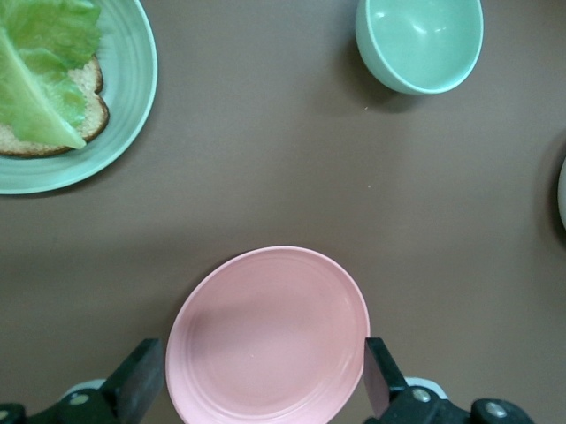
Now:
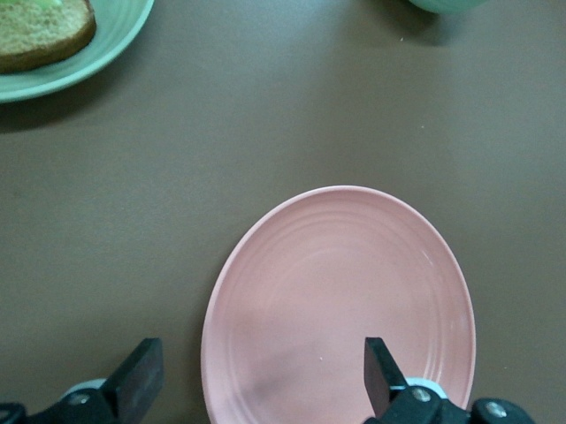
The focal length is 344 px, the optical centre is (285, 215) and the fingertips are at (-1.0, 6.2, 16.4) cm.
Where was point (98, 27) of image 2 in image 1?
[111, 117]
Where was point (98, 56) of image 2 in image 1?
[111, 143]
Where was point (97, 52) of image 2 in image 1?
[110, 137]
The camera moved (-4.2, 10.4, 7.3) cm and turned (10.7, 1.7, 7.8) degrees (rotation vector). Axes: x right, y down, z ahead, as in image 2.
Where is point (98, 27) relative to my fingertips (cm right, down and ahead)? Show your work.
Same point in image 1: (111, 117)
Lens distortion: small
With the camera's turn undone = (111, 117) rotated by (-10.7, -1.7, -7.8) degrees = (96, 207)
Parallax in y = 207 - 27 = 180 px
Pixels from centre = 207 - 215 = -8 px
Depth = (focal length * move down - pixels from centre * move ahead) / parallax = (344 * 10.4 - (-8) * 7.3) / 180 = (3577.6 - (-58.4)) / 180 = 3636 / 180 = 20.2 cm
Right of the camera: about -11.1 cm
Down from the camera: about -11.2 cm
From the fingertips = (right, down, depth) - fingertips = (-11.1, -11.2, 20.2) - (-1.0, 6.2, 16.4) = (-10.1, -17.4, 3.8) cm
Would the fingertips close on that exact spot? no
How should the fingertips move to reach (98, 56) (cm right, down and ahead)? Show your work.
Same point in image 1: (111, 143)
Lens distortion: small
With the camera's turn undone = (111, 143) rotated by (-10.7, -1.7, -7.8) degrees = (97, 232)
Parallax in y = 232 - 56 = 176 px
Pixels from centre = 232 - 215 = 17 px
Depth = (focal length * move down - pixels from centre * move ahead) / parallax = (344 * 10.4 - 17 * 7.3) / 176 = (3577.6 - 124.1) / 176 = 3453.5 / 176 = 19.6 cm
Right of the camera: about -10.8 cm
Down from the camera: about -9.2 cm
From the fingertips = (right, down, depth) - fingertips = (-10.8, -9.2, 19.6) - (-1.0, 6.2, 16.4) = (-9.8, -15.4, 3.2) cm
Would the fingertips close on that exact spot? no
